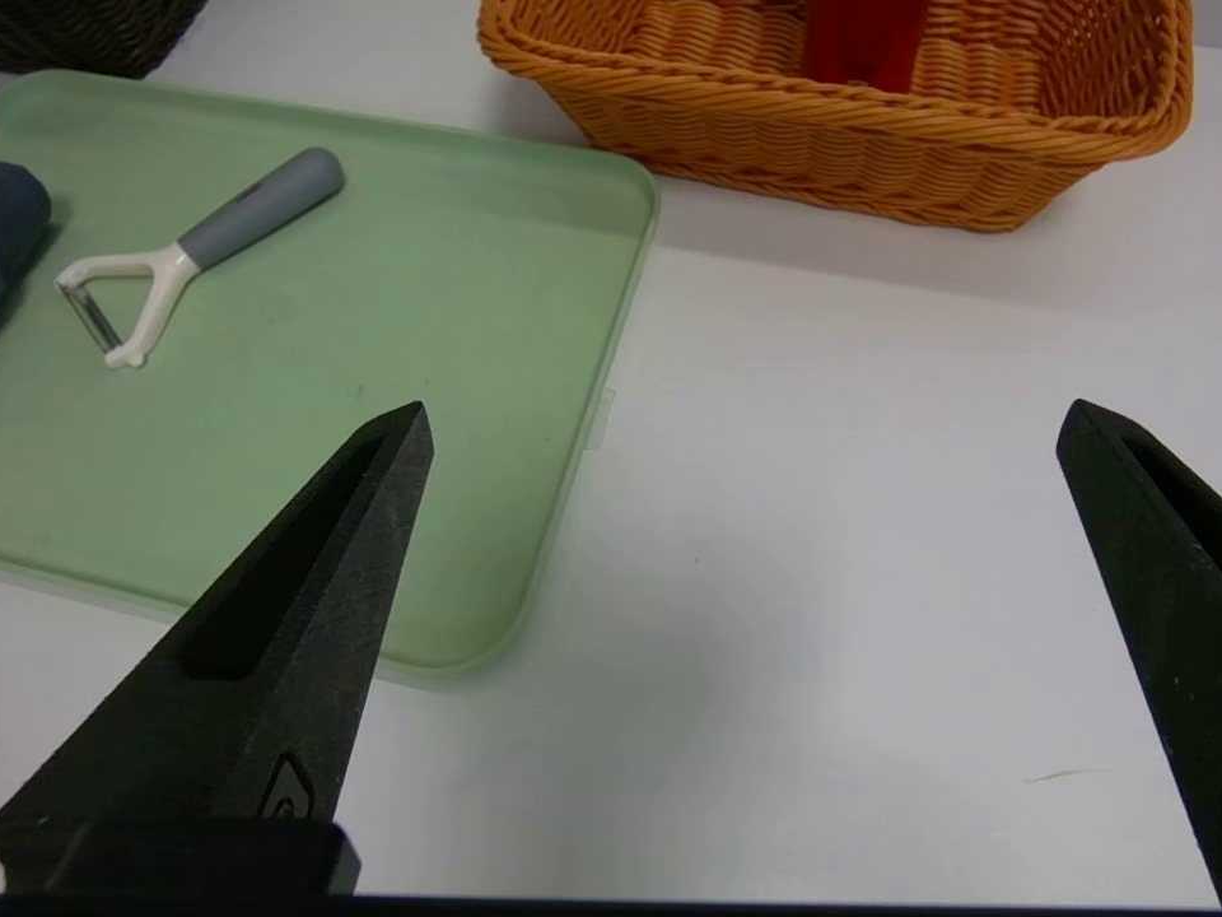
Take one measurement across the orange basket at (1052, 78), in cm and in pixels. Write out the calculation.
Actual span ≈ 25.9 cm
Edges: (569, 115), (1188, 115)
Apparent span = 1188 - 569 = 619 px
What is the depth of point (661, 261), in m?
0.401
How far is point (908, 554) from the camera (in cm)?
32.8
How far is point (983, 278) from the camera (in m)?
0.392
